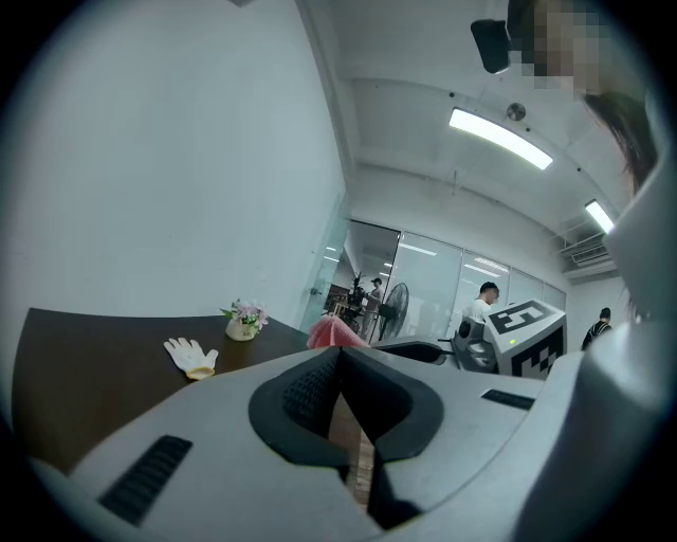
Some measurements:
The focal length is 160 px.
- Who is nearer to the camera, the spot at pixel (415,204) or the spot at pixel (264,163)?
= spot at pixel (264,163)
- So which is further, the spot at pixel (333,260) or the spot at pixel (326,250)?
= spot at pixel (333,260)
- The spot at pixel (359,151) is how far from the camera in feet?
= 9.4
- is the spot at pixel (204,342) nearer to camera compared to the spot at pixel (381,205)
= yes
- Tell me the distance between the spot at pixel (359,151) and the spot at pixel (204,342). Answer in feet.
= 12.4
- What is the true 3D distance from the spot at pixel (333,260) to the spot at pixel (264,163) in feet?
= 6.6
